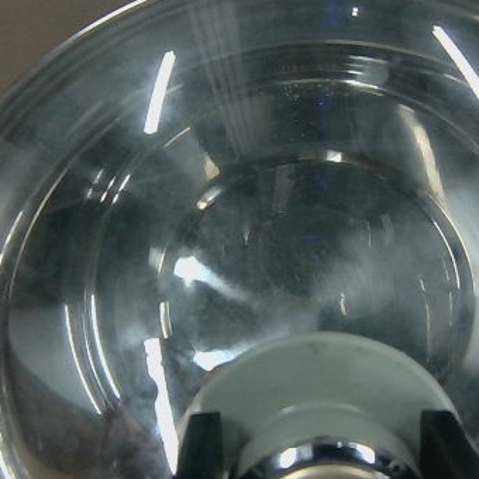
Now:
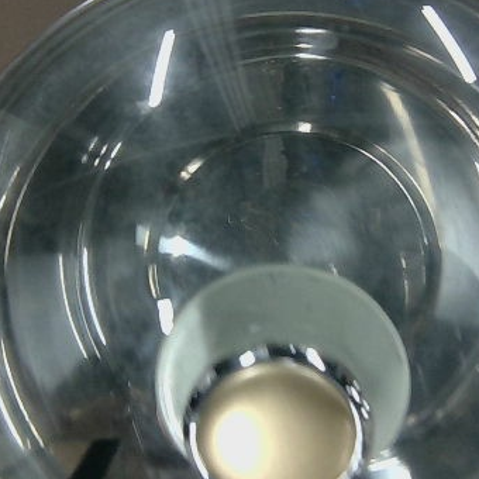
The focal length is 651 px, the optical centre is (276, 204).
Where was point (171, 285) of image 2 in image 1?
[184, 319]
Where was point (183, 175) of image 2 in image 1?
[200, 203]
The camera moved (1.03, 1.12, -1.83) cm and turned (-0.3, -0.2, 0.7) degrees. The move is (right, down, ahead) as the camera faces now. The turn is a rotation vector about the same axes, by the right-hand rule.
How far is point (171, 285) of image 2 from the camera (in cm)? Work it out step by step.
Same point in image 1: (184, 319)
Lens distortion: small
Without the rotation = (184, 319) rotated by (0.3, 0.2, -0.7) degrees = (188, 317)
Disparity in y = 317 − 285 = 32 px
Pixels from centre = 317 − 204 = 113 px
Depth = (focal length × move down − pixels from centre × move ahead) ÷ disparity = (651 × 1.12 − 113 × (-1.83)) ÷ 32 = (729.12 − (-206.79)) ÷ 32 = 935.91 ÷ 32 = 29.2 cm
